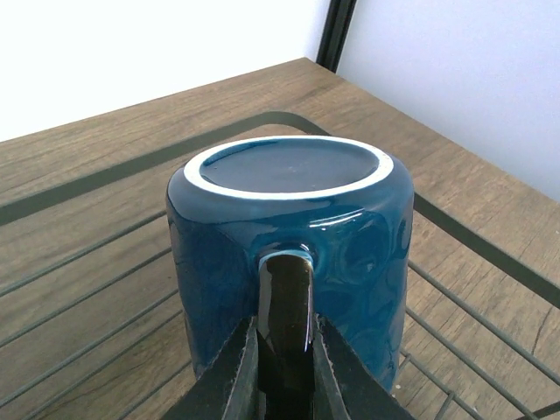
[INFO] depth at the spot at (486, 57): 0.440 m
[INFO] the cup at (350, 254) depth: 0.094 m
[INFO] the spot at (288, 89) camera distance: 0.485 m
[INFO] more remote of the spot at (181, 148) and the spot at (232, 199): the spot at (181, 148)
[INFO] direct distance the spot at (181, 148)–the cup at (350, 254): 0.127 m
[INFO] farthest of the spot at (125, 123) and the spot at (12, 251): the spot at (125, 123)
